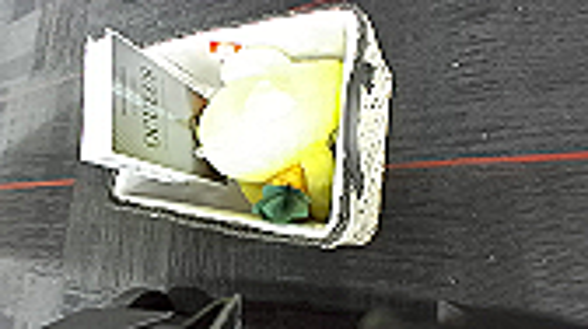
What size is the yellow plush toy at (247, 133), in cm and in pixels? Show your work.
Physical span ≈ 17.3 cm
Edges: (200, 129), (325, 140)
Apparent span = √((325 - 200)² + (140 - 129)²) = 125 px
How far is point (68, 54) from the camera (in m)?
0.936
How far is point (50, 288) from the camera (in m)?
0.781
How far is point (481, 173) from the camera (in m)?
0.414
